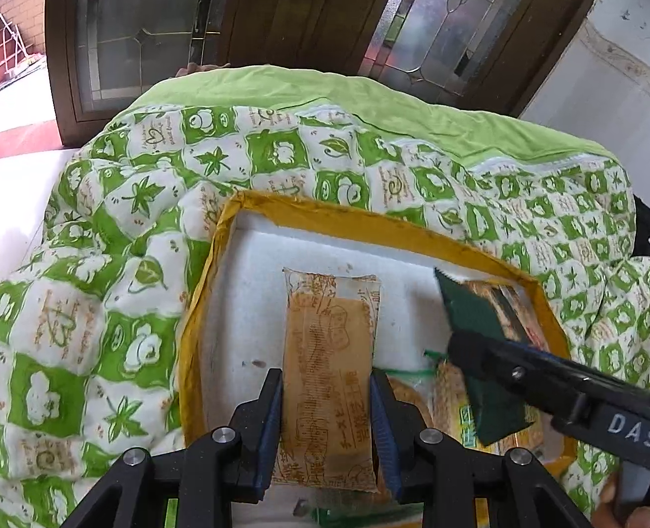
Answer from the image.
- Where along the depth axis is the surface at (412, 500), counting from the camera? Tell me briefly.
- From the lens, the surface at (412, 500) is about 5.7 centimeters away.
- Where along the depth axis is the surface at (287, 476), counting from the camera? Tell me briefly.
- From the lens, the surface at (287, 476) is about 9.3 centimeters away.
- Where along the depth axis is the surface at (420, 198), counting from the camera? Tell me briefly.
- From the lens, the surface at (420, 198) is about 23.8 centimeters away.
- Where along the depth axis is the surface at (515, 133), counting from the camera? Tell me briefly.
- From the lens, the surface at (515, 133) is about 38.8 centimeters away.
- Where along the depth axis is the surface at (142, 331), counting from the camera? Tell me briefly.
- From the lens, the surface at (142, 331) is about 12.5 centimeters away.
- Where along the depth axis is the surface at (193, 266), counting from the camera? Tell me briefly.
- From the lens, the surface at (193, 266) is about 14.3 centimeters away.
